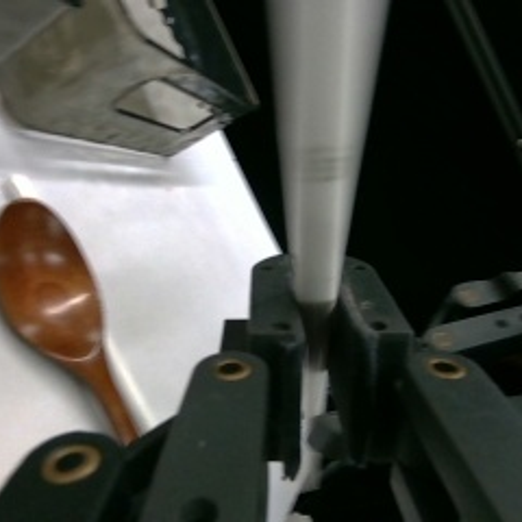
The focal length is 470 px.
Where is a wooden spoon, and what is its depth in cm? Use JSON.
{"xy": [46, 292], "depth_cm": 17.6}
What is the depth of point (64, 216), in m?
0.225
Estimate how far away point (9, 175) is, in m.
0.204
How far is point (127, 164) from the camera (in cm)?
29.3
